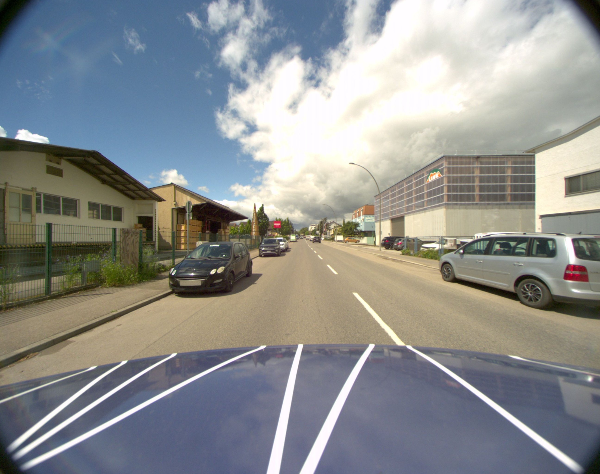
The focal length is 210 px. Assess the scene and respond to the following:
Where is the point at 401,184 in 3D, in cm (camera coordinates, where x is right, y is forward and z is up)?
(1913, 4041, 1048)

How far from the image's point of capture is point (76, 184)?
14163 millimetres

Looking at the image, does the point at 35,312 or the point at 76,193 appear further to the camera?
the point at 76,193

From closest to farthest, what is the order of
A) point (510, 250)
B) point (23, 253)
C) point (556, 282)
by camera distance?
point (556, 282)
point (510, 250)
point (23, 253)

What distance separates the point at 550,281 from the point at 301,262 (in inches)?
442

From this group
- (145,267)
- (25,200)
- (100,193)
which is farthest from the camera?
(100,193)

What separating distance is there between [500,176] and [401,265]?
114 feet

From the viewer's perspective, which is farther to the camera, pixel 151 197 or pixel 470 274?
pixel 151 197

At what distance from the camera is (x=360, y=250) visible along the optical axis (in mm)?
26149

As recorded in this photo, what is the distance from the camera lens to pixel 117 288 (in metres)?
6.42

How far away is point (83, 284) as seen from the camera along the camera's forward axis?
5.83m

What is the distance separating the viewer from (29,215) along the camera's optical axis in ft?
38.8

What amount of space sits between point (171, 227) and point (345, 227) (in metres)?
51.2

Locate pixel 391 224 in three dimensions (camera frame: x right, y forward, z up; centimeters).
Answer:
(1940, 4509, 317)

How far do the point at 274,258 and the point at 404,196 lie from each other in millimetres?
31956

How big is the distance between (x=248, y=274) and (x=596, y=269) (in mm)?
8944

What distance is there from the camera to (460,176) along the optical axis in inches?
1210

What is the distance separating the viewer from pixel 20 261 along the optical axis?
9874mm

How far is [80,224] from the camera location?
14455mm

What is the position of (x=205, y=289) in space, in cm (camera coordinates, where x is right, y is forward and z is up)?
(-248, 544, -131)

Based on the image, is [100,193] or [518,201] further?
[518,201]

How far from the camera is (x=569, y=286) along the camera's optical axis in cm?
394

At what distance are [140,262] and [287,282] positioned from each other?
5.38 metres
